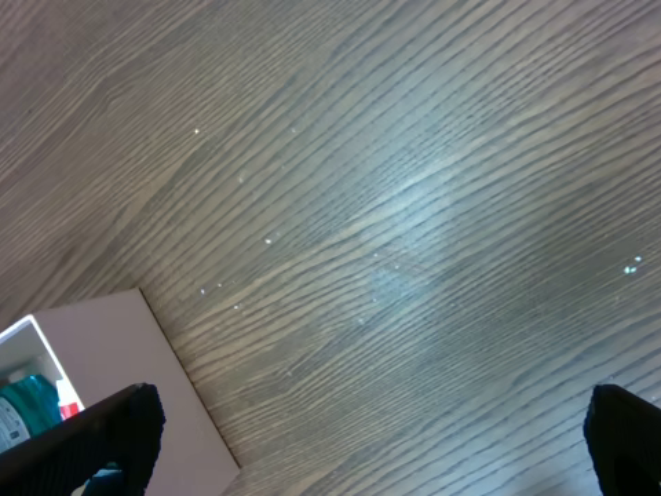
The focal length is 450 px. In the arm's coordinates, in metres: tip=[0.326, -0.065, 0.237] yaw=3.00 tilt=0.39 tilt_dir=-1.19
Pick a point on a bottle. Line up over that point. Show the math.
Bottle: pixel (18, 414)
Going straight down, the gripper lands at: (436, 262)
Error right in the picture ≈ -0.355 m
Error up in the picture ≈ -0.137 m
Picture right, in the arm's axes = (cos(yaw), sin(yaw)) = (cos(3.00), sin(3.00)) = (-0.990, 0.141)
Picture up, in the arm's axes = (-sin(yaw), cos(yaw)) = (-0.141, -0.990)
Move = error right × picture right + error up × picture up = -0.355 × (-0.990, 0.141) + (-0.137) × (-0.141, -0.990) = (0.371, 0.086) m
New position = tip + move = (0.326, -0.065) + (0.371, 0.086) = (0.697, 0.021) m
Distance to move = √(0.371² + 0.086²) = 0.381 m
Lined up already (within 0.02 m)? 0.381 ≥ 0.02, so no
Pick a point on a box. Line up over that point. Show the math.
Box: pixel (91, 343)
Going straight down, the gripper lands at: (436, 262)
Error right in the picture ≈ -0.242 m
Error up in the picture ≈ -0.057 m
Picture right, in the arm's axes = (cos(yaw), sin(yaw)) = (cos(3.00), sin(3.00)) = (-0.990, 0.141)
Picture up, in the arm's axes = (-sin(yaw), cos(yaw)) = (-0.141, -0.990)
Move = error right × picture right + error up × picture up = -0.242 × (-0.990, 0.141) + (-0.057) × (-0.141, -0.990) = (0.248, 0.022) m
New position = tip + move = (0.326, -0.065) + (0.248, 0.022) = (0.574, -0.043) m
Distance to move = √(0.248² + 0.022²) = 0.249 m
Lined up already (within 0.02 m)? 0.249 ≥ 0.02, so no
